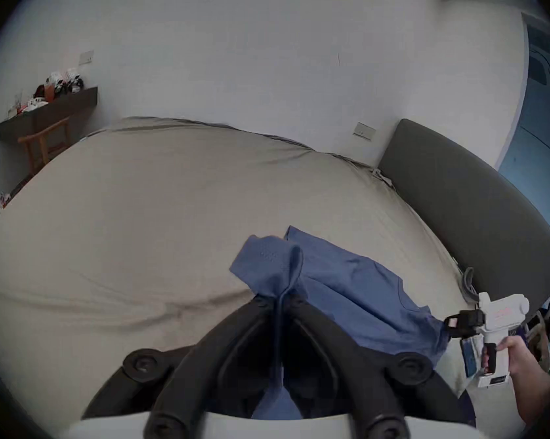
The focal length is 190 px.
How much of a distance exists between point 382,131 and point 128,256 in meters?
1.603

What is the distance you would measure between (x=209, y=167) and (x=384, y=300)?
701 millimetres

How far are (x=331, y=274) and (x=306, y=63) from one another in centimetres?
115.3

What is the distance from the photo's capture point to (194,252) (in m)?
0.375

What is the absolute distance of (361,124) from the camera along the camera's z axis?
3.711 feet

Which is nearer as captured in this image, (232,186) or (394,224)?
(232,186)

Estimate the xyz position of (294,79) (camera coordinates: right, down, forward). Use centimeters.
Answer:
(11.4, -85.0, 91.5)

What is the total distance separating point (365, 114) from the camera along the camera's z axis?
3.544ft

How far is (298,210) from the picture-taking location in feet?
1.980

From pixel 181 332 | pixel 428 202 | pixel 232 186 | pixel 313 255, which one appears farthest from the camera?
pixel 428 202

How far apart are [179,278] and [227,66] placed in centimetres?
112.9

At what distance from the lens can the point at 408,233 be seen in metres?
0.719

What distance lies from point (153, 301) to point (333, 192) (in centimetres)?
74.8

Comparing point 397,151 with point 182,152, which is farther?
point 397,151

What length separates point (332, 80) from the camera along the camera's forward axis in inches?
36.26

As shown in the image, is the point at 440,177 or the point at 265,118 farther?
the point at 265,118

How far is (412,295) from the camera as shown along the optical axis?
43.6 centimetres

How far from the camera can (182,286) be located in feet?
1.016

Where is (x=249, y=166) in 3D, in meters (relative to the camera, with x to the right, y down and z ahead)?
(-0.105, -0.219, 0.748)

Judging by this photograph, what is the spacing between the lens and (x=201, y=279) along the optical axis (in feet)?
1.094

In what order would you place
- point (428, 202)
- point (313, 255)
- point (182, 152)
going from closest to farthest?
point (313, 255) < point (182, 152) < point (428, 202)

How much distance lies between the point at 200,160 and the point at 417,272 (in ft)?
3.034

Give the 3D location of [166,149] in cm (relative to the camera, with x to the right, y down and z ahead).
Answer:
(-46.8, -29.7, 68.0)
